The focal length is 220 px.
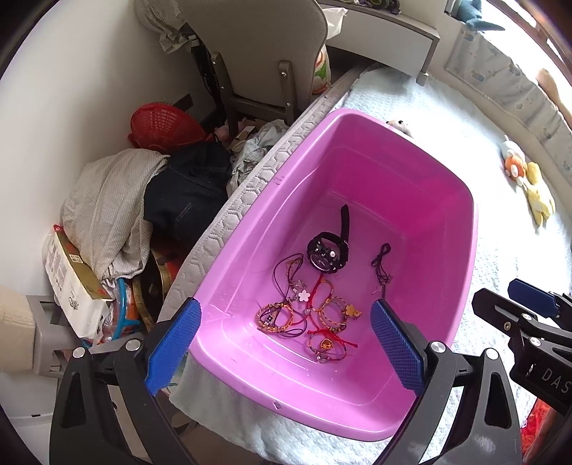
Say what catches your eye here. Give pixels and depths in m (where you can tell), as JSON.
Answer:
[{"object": "red basket", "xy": [161, 125], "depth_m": 0.634}, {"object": "black cord necklace", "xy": [380, 272]}, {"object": "chair", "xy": [265, 54], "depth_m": 0.451}, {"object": "pink plastic tub", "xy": [419, 153], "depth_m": 0.250}, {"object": "black watch", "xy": [327, 250], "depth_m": 0.332}]

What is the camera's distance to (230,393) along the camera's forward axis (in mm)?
295

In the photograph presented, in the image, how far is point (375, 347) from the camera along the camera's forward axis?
0.295 metres

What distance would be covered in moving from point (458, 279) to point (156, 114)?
3.064 ft

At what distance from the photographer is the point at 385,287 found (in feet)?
1.197

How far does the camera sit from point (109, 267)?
56.4cm

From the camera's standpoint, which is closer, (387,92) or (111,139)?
(387,92)

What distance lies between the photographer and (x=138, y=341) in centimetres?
6.5

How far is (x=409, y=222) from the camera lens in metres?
0.367

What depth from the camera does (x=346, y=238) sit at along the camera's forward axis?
0.387 meters

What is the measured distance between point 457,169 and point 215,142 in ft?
2.570

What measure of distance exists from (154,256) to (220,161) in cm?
36.8

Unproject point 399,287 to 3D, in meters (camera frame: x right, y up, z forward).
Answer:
(0.199, -0.084, 0.343)

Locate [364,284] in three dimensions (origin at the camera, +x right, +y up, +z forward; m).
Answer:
(0.138, -0.080, 0.367)

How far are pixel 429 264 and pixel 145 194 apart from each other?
2.179 feet

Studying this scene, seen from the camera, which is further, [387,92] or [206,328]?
[387,92]

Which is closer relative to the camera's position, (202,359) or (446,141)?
(202,359)

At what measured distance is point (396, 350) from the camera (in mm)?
78
